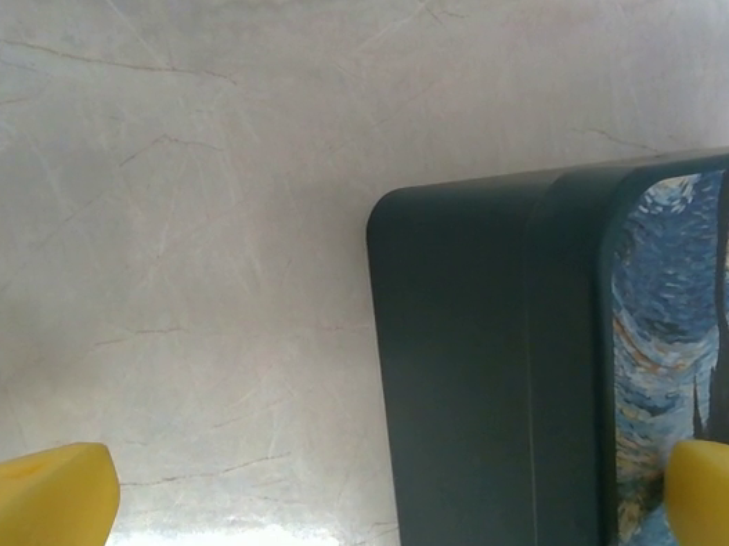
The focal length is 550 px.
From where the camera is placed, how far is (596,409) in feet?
0.272

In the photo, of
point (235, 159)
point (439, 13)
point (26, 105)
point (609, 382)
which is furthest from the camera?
point (439, 13)

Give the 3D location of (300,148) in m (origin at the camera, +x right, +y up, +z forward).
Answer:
(-0.015, 0.030, 0.132)

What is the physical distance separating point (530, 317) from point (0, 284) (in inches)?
3.91

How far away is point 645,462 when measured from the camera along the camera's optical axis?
90 mm

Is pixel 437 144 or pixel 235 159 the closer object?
pixel 235 159

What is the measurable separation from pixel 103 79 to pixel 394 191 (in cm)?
7.1

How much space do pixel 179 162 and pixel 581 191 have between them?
0.083 meters

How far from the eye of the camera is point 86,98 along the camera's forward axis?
109 mm

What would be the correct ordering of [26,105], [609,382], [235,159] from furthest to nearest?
1. [235,159]
2. [26,105]
3. [609,382]

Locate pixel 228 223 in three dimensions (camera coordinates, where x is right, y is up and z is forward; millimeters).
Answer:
(-31, 11, 126)

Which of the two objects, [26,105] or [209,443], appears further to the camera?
[209,443]

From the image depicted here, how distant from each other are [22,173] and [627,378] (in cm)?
11.5

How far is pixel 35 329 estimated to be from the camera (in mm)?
109

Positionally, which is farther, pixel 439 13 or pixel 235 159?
pixel 439 13

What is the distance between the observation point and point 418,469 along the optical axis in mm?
142

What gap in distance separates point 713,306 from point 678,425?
0.073ft

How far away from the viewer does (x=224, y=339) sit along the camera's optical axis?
12.8 centimetres

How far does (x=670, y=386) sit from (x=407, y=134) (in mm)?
89

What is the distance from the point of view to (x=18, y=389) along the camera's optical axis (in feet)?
0.359

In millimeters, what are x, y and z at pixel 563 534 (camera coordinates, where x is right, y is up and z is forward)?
(35, -46, 95)

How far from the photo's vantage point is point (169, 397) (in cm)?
12.4

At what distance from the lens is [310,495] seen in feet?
0.472
